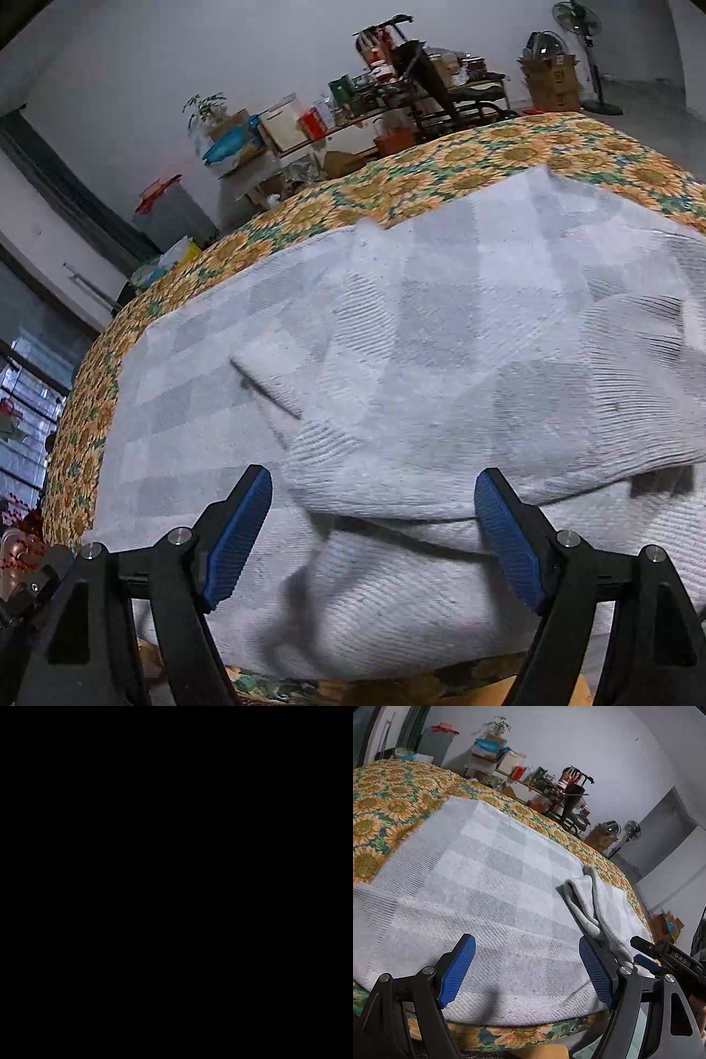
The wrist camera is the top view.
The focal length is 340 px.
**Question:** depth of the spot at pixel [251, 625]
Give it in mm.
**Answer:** The camera is 142 mm from the spot at pixel [251, 625].

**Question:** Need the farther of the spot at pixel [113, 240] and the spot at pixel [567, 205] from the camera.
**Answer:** The spot at pixel [113, 240] is the farther one.

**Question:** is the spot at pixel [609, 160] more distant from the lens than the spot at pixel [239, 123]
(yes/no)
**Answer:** no

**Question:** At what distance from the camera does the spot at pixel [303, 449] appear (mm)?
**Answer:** Estimated at 169 mm.

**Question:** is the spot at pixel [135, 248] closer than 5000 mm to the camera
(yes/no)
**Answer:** yes

